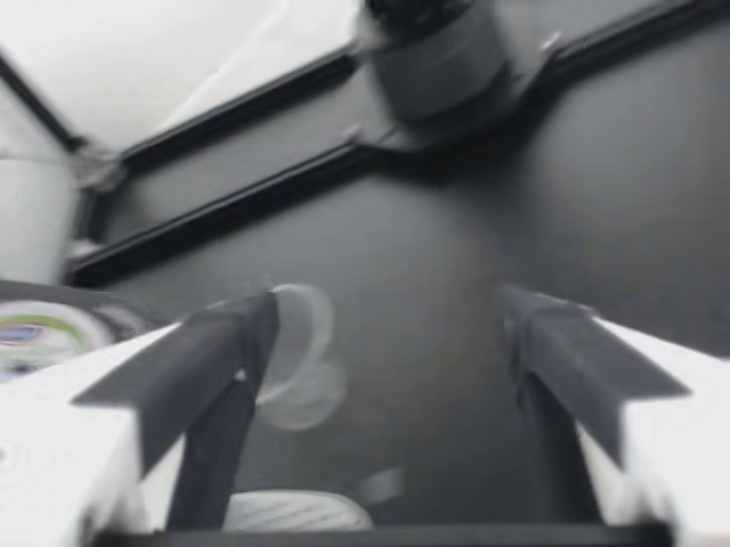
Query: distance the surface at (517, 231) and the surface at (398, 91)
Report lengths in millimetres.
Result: 165 millimetres
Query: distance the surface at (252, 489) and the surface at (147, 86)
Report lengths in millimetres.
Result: 541 millimetres
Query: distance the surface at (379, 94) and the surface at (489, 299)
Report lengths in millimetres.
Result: 223 millimetres
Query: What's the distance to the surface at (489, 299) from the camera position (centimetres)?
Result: 50.4 centimetres
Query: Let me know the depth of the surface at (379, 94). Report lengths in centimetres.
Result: 62.4 centimetres
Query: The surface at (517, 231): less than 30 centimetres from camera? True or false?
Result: False
